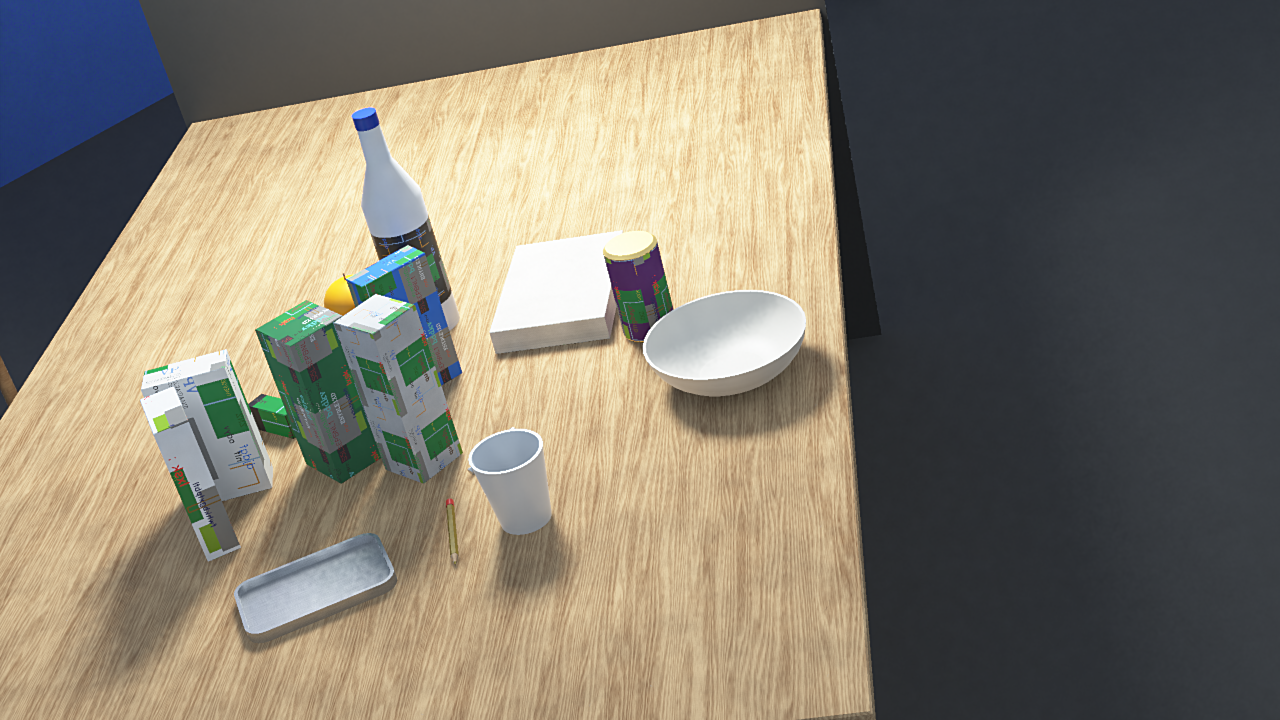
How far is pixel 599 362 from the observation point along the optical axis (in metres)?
2.132

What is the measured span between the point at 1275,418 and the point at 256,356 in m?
1.578

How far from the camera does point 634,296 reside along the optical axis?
2110 mm

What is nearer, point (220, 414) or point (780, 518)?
point (780, 518)

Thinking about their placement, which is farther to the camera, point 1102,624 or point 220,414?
point 1102,624

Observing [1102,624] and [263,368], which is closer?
[263,368]

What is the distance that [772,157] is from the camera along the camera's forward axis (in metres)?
2.505

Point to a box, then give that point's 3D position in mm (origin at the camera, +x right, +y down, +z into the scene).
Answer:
(555,295), at (-106, -81, 2229)

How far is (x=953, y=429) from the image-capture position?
2.970 m

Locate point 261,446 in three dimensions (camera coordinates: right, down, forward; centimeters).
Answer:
(-43.5, 9.9, 205.2)

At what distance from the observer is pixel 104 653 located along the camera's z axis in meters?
1.849

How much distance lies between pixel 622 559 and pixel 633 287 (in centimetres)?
42.0

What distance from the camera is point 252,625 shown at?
183.0 cm

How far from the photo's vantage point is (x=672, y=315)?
2.087 m

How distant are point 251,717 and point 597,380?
0.596 meters

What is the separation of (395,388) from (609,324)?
0.347 m

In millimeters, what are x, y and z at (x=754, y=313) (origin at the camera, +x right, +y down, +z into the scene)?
(134, -54, 2092)

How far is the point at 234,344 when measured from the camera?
2.375m
